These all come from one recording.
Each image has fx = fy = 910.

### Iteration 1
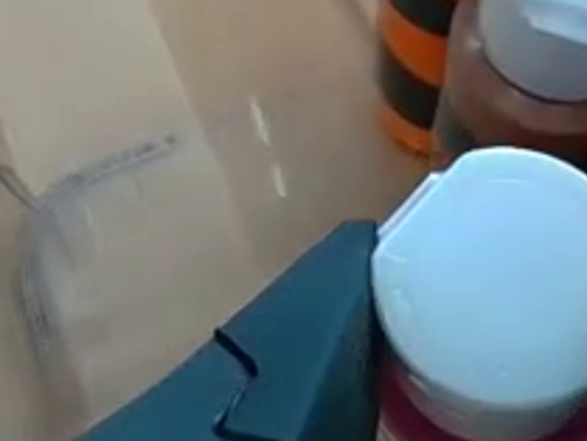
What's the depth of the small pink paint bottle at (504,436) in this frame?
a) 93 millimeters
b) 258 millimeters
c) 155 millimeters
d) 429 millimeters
a
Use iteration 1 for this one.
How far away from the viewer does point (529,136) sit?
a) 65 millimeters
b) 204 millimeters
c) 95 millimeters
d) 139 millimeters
d

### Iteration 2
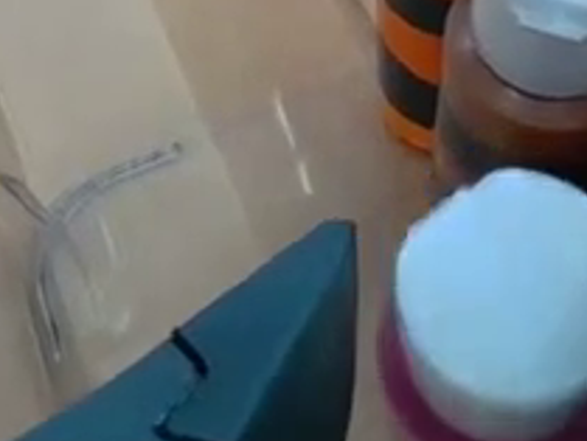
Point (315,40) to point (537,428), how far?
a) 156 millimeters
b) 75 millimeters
a
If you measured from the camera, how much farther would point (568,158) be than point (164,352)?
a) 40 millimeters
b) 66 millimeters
b

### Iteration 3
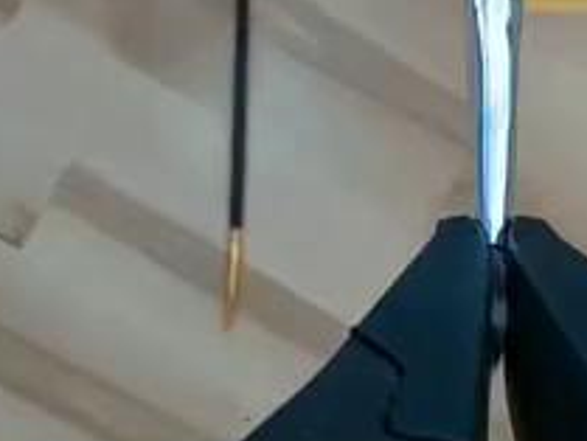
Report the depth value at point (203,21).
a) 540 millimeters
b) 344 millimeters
b

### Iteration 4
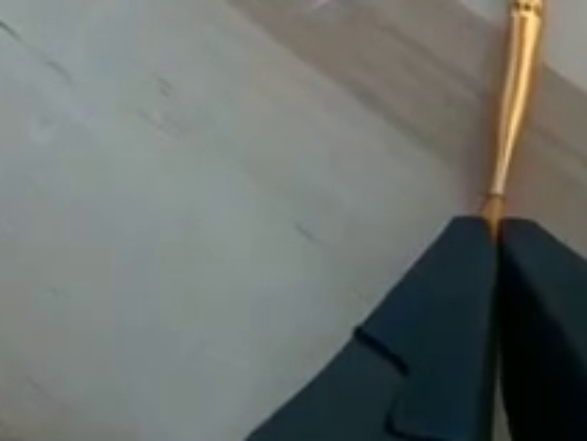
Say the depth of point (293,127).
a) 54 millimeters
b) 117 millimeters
b
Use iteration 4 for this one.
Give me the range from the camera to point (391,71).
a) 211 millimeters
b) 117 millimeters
b
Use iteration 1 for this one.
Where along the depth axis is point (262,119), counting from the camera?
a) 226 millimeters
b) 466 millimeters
a
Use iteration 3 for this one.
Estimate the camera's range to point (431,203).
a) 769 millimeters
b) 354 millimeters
b
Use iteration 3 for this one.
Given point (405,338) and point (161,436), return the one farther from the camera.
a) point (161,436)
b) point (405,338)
a
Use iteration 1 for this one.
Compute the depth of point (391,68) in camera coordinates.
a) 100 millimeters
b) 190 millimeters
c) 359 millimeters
b
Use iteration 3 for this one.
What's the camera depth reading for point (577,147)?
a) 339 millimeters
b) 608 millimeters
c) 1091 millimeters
a
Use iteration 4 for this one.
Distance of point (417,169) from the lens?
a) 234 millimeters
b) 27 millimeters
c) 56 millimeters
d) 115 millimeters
d
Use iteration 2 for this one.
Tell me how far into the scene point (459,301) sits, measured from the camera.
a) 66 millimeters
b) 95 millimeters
b
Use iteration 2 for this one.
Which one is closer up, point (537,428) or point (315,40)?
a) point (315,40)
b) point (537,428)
b
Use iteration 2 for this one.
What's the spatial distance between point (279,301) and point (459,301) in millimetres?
21 millimeters
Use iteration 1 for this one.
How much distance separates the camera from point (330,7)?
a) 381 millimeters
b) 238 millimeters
b
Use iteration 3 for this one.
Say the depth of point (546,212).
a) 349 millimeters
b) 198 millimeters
a
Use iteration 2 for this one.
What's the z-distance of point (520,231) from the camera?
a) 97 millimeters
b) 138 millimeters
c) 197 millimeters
a
